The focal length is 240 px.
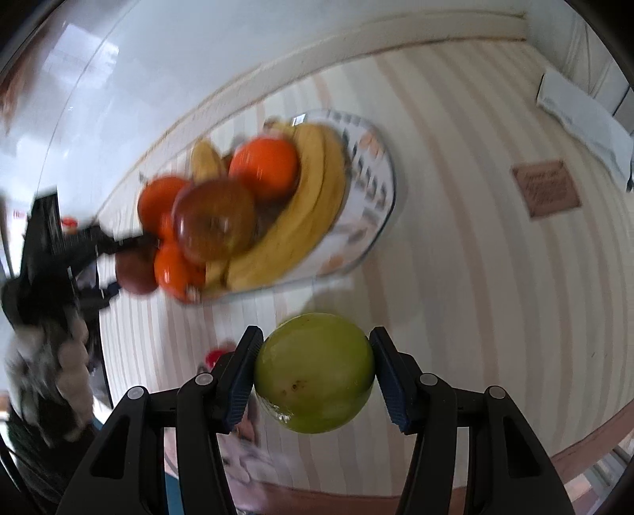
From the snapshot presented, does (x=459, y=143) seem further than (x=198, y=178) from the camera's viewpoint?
No

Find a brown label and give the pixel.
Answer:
[546,188]

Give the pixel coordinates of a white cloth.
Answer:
(582, 111)

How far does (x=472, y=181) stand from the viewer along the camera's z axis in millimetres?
162

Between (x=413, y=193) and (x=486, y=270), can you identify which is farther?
(x=413, y=193)

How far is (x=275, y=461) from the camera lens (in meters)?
0.198

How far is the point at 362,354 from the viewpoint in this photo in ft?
0.292

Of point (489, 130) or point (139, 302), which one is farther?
point (139, 302)

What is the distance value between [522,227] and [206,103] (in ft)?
1.278

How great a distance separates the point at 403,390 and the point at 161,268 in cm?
21.7

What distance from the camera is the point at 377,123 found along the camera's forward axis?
7.93 inches

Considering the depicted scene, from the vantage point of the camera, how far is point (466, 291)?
15.7 centimetres

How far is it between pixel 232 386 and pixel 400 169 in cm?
19.8

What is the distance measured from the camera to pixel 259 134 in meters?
0.259

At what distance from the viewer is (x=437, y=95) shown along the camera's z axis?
17.9 centimetres

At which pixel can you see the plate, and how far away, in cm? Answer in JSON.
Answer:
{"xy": [372, 186], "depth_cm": 17.9}

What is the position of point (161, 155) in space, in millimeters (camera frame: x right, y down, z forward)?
(-256, -190, 316)

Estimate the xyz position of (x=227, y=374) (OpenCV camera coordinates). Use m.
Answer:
(-0.030, 0.037, 0.076)

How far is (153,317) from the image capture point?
0.301 meters

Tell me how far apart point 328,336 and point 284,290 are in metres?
0.133

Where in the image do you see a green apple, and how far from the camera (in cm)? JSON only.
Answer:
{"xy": [315, 376], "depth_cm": 7.8}
